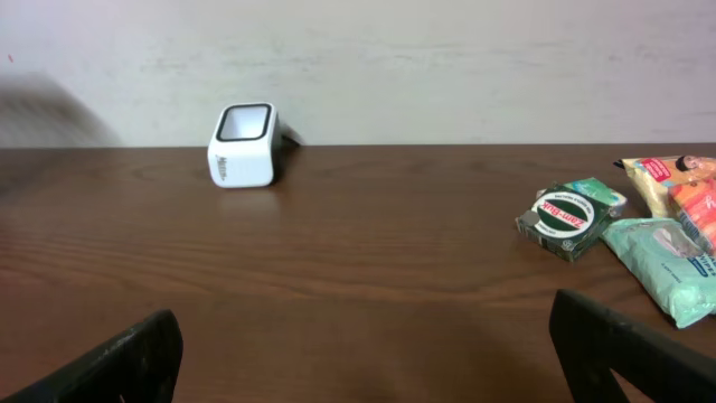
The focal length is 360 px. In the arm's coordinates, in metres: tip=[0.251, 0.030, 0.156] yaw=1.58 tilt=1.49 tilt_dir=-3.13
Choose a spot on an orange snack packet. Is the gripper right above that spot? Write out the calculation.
Orange snack packet: pixel (691, 196)
Spot straight below the gripper: below the image
Gap right in the image ~ 0.308 m
Gap up in the image ~ 0.231 m
Image right, in the arm's axes = (cos(yaw), sin(yaw)) = (cos(1.58), sin(1.58)) = (-0.009, 1.000)
Image up, in the arm's axes = (-sin(yaw), cos(yaw)) = (-1.000, -0.009)
Move = gap right * image right + gap up * image up = 0.308 * (-0.009, 1.000) + 0.231 * (-1.000, -0.009) = (-0.234, 0.306) m
Goal = tip + move = (0.251, 0.030) + (-0.234, 0.306) = (0.017, 0.336) m
Length of the move = sqrt((-0.234)**2 + 0.306**2) = 0.385 m
Lined up (within 0.02 m)? 0.385 >= 0.02, so no
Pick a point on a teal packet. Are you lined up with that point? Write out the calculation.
Teal packet: pixel (672, 268)
Spot straight below the gripper: below the image
Gap right in the image ~ 0.248 m
Gap up in the image ~ 0.162 m
Image right, in the arm's axes = (cos(yaw), sin(yaw)) = (cos(1.58), sin(1.58)) = (-0.009, 1.000)
Image up, in the arm's axes = (-sin(yaw), cos(yaw)) = (-1.000, -0.009)
Move = gap right * image right + gap up * image up = 0.248 * (-0.009, 1.000) + 0.162 * (-1.000, -0.009) = (-0.164, 0.247) m
Goal = tip + move = (0.251, 0.030) + (-0.164, 0.247) = (0.087, 0.277) m
Length of the move = sqrt((-0.164)**2 + 0.247**2) = 0.296 m
Lined up (within 0.02 m)? 0.296 >= 0.02, so no
